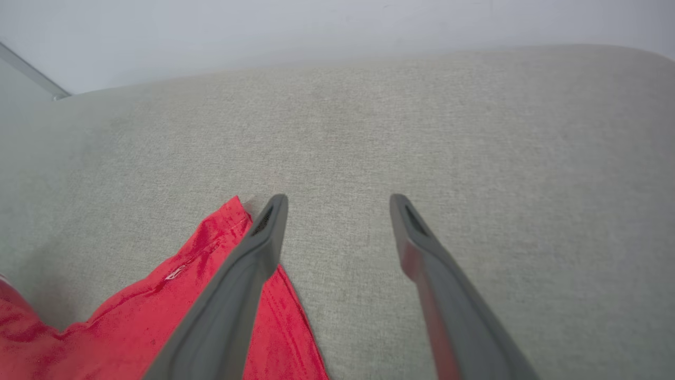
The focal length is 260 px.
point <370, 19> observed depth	45.5 cm
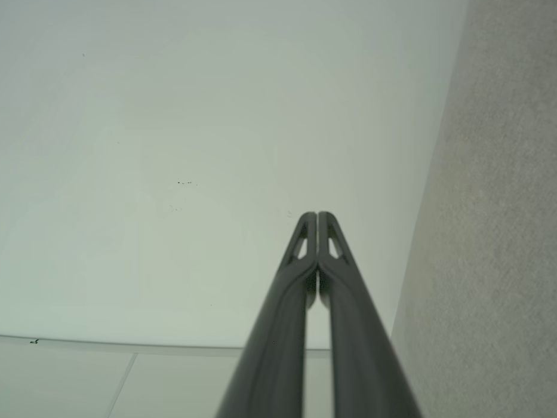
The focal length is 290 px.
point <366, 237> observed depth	75.1 cm
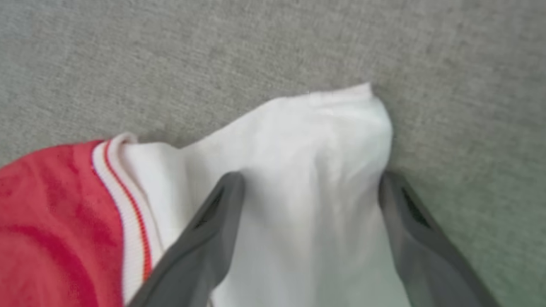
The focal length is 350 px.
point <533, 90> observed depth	7.9 cm
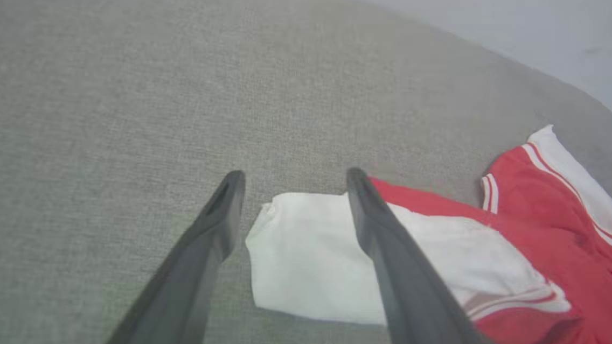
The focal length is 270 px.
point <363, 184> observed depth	9.3 cm
